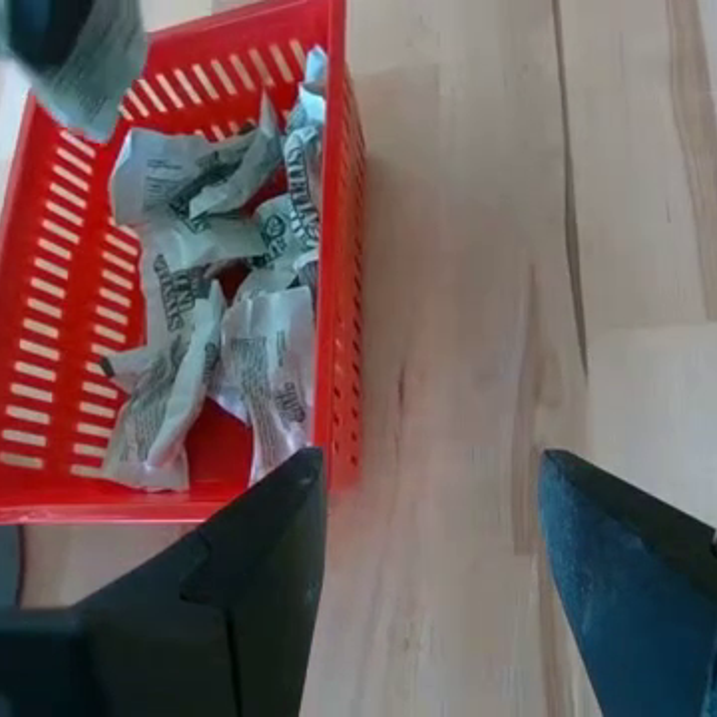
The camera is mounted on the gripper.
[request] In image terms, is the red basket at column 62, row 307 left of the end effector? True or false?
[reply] True
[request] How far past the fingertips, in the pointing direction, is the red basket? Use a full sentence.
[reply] The approach-axis offset between the TCP and the red basket is 10.9 cm.
